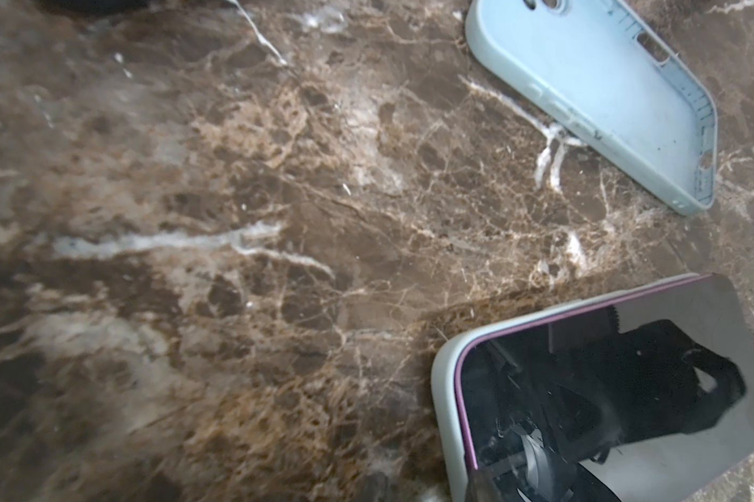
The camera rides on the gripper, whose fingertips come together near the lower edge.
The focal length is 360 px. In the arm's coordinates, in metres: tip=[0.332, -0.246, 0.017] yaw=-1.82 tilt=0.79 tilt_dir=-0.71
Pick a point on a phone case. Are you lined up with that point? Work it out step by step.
Phone case: at (444, 401)
Where the gripper would land if lowered vertically: (407, 486)
Gap right in the image ~ 0.006 m
Gap up in the image ~ 0.022 m
Image right, in the arm's axes = (cos(yaw), sin(yaw)) = (cos(-1.82), sin(-1.82)) = (-0.247, -0.969)
Image up, in the arm's axes = (-sin(yaw), cos(yaw)) = (0.969, -0.247)
Move = gap right * image right + gap up * image up = 0.006 * (-0.247, -0.969) + 0.022 * (0.969, -0.247) = (0.020, -0.011) m
New position = tip + move = (0.332, -0.246) + (0.020, -0.011) = (0.352, -0.257) m
Distance to move = sqrt(0.020**2 + (-0.011)**2) = 0.023 m
Lined up (within 0.02 m)? 0.023 >= 0.02, so no
